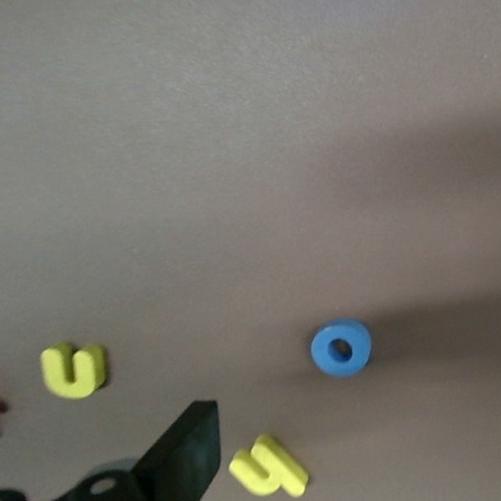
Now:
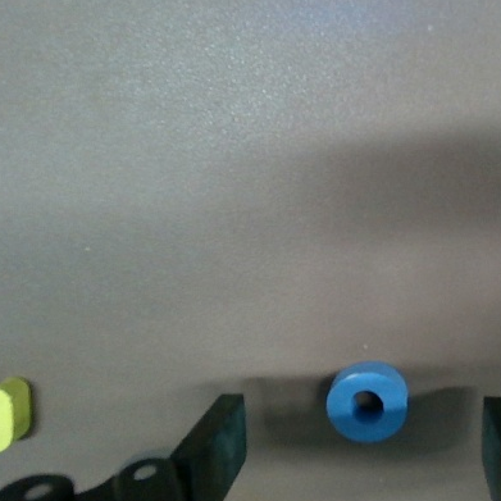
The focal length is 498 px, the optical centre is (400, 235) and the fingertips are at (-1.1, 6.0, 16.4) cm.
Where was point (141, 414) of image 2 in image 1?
[180, 367]
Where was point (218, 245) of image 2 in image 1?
[226, 240]
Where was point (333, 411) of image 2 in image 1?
[316, 354]
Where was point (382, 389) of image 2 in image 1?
[349, 337]
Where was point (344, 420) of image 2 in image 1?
[324, 361]
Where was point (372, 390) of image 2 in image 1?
[342, 338]
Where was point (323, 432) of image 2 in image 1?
[310, 368]
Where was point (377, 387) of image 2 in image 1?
[346, 336]
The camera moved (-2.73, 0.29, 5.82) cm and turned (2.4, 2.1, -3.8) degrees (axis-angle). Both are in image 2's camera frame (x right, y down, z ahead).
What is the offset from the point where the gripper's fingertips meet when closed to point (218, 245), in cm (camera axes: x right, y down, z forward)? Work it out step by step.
Same point in image 1: (226, 240)
Lens distortion: small
Without the rotation = (226, 240) rotated by (-2.4, -2.1, 3.8) degrees = (204, 249)
Disparity in x = 204 - 218 = -14 px
Pixels from centre = 204 - 400 = -196 px
Depth = (focal length × move right - pixels from centre × move ahead) / disparity = (498 × (-2.73) - (-196) × 5.82) / (-14) = (-1359.54 - (-1140.72)) / (-14) = -218.82 / (-14) = 15.6 cm
Right of the camera = (x - centre x) × depth / focal length = (218 - 400) × 15.6 / 498 = -5.7 cm
Down from the camera = (y - centre y) × depth / focal length = (245 - 235) × 15.6 / 498 = 0.3 cm
Offset = (right, down, depth) - fingertips = (-5.7, 0.3, 15.6) - (-1.1, 6.0, 16.4) = (-4.6, -5.7, -0.8) cm
Between the fingers? no
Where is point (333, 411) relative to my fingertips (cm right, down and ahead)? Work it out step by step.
Same point in image 1: (316, 354)
Lens distortion: small
Without the rotation = (316, 354) rotated by (-2.4, -2.1, 3.8) degrees = (288, 371)
Disparity in x = 288 - 333 = -45 px
Pixels from centre = 288 - 400 = -112 px
Depth = (focal length × move right - pixels from centre × move ahead) / disparity = (498 × (-2.73) - (-112) × 5.82) / (-45) = (-1359.54 - (-651.84)) / (-45) = -707.7 / (-45) = 15.7 cm
Right of the camera = (x - centre x) × depth / focal length = (333 - 400) × 15.7 / 498 = -2.1 cm
Down from the camera = (y - centre y) × depth / focal length = (411 - 235) × 15.7 / 498 = 5.5 cm
Offset = (right, down, depth) - fingertips = (-2.1, 5.5, 15.7) - (-1.1, 6.0, 16.4) = (-1.0, -0.5, -0.7) cm
Between the fingers? yes
